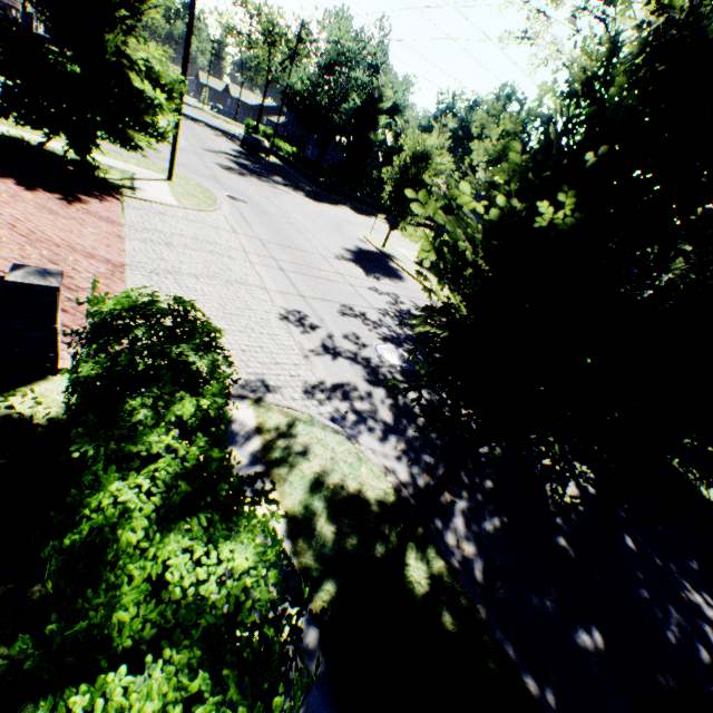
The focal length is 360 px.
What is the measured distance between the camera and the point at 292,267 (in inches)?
482

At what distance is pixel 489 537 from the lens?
17.9ft

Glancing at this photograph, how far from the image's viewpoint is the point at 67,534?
221 cm

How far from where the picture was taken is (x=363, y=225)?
86.7 feet

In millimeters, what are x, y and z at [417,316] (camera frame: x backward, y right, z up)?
(-3641, 620, 404)

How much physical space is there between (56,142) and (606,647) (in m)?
20.9

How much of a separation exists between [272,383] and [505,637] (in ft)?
15.9

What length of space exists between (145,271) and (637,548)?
11554 mm

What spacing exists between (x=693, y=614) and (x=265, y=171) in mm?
34782

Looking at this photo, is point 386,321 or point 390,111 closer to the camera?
point 386,321

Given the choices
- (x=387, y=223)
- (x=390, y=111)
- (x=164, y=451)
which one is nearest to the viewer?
(x=164, y=451)

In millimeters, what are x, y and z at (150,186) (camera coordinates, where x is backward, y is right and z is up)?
(-13508, -7788, 6437)

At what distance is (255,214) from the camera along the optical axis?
652 inches

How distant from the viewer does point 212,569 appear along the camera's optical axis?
194 cm

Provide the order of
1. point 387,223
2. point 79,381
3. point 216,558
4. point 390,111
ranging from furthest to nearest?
point 390,111, point 387,223, point 79,381, point 216,558

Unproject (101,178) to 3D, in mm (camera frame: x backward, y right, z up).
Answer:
(-12031, -8591, 5997)

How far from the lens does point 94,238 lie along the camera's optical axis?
8305mm

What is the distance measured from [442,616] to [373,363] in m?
5.43

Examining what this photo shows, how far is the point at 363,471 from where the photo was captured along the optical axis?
213 inches

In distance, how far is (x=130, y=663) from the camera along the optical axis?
283 cm

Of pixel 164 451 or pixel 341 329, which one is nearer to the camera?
pixel 164 451

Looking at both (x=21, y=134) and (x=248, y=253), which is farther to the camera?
(x=21, y=134)

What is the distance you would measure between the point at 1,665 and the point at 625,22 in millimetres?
6320
